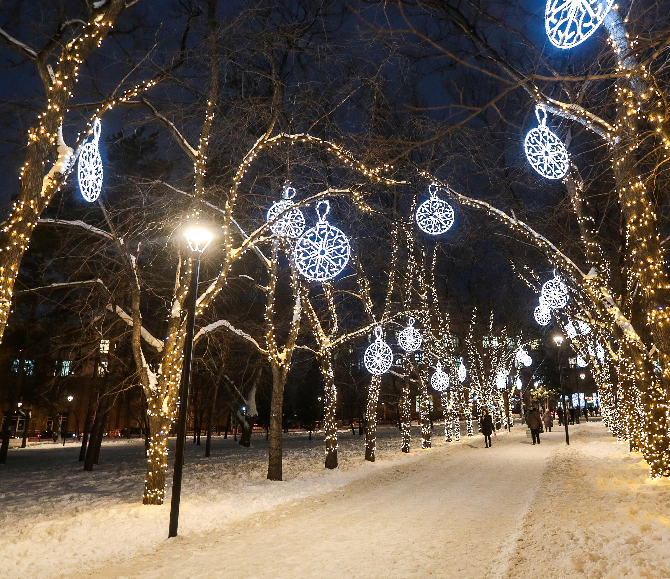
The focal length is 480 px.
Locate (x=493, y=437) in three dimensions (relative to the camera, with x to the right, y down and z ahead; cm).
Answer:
(1041, 969, 3140)

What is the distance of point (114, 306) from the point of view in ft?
36.5

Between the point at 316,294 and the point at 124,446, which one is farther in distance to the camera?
the point at 124,446

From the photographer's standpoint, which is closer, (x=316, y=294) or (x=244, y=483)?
(x=244, y=483)

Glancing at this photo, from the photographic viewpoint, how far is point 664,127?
4895 millimetres

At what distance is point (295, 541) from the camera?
7.19 m

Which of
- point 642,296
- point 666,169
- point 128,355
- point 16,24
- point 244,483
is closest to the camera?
point 666,169

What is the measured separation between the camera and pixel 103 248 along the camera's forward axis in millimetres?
11422

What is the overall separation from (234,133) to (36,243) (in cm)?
1371

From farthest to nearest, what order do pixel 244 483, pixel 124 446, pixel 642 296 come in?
pixel 124 446, pixel 244 483, pixel 642 296

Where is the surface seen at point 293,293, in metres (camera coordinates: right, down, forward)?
(-1.29, 0.11, 15.74)

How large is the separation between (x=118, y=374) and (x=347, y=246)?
13756mm

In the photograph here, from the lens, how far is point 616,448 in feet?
59.7

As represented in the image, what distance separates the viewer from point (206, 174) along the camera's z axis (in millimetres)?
16449

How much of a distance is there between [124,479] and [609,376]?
1968cm

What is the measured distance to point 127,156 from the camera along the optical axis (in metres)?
23.3

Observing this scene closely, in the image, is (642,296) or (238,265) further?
(238,265)

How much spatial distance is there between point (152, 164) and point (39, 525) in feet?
52.2

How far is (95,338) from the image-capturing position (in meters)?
13.8

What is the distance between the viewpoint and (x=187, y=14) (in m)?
10.7

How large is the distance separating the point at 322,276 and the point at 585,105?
7551 mm

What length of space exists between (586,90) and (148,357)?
21606mm

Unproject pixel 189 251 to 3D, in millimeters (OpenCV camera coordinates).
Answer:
(-2891, -774, 9997)
